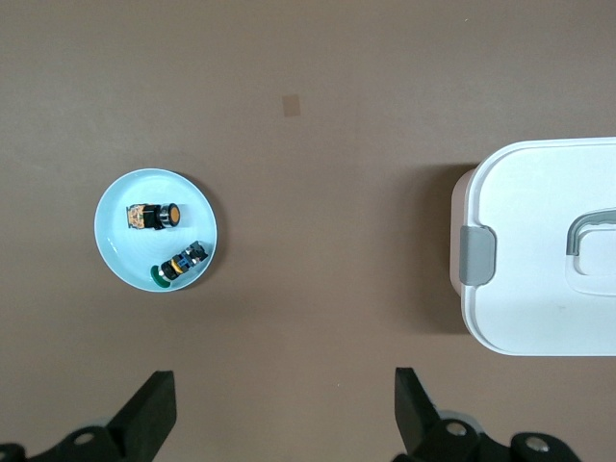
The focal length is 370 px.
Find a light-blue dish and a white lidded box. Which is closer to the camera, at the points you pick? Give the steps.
Light-blue dish: pixel (119, 243), depth ≈ 57.2 cm
White lidded box: pixel (550, 250), depth ≈ 39.6 cm
Compare the depths: 39.6 < 57.2
Closer to the camera: white lidded box
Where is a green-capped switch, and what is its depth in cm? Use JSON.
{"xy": [179, 267], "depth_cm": 53.7}
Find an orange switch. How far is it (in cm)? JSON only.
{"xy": [153, 215], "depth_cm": 53.1}
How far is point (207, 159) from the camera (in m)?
0.551
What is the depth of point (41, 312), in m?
0.600
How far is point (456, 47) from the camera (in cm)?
51.1
